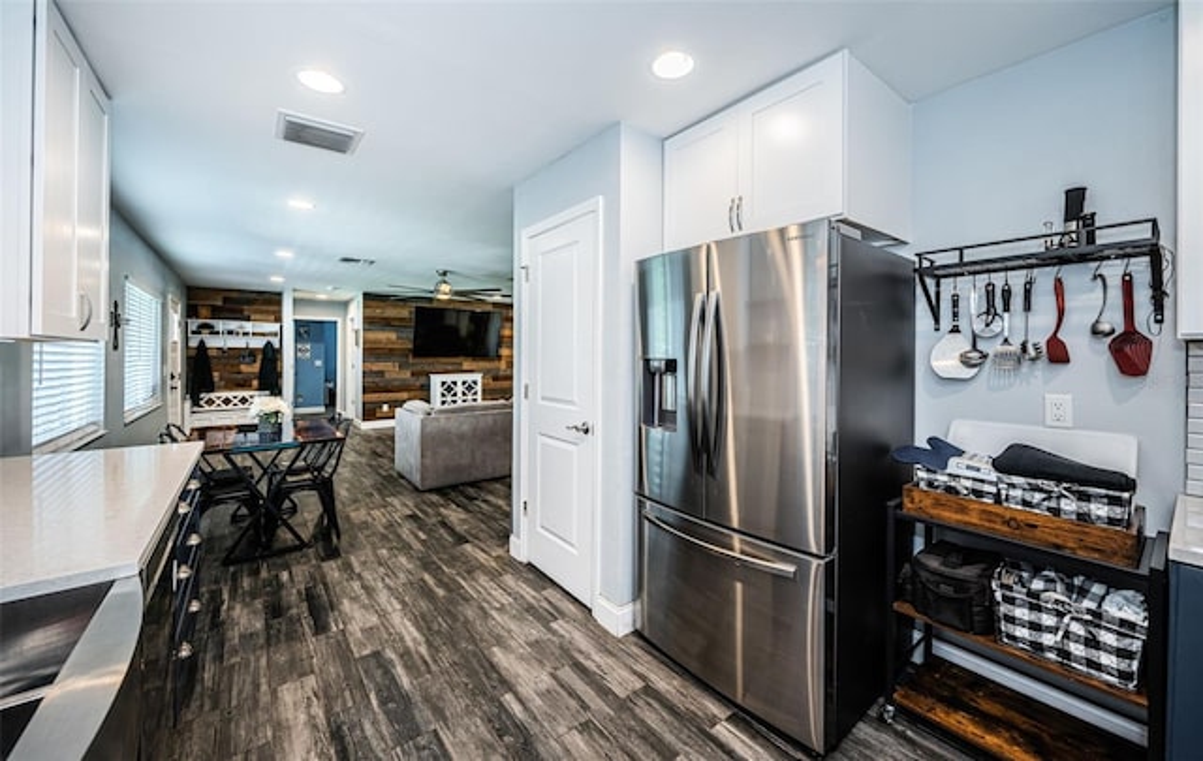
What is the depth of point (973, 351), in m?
1.969
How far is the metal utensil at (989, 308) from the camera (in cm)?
194.4
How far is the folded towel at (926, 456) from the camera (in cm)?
180.8
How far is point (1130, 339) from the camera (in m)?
1.639
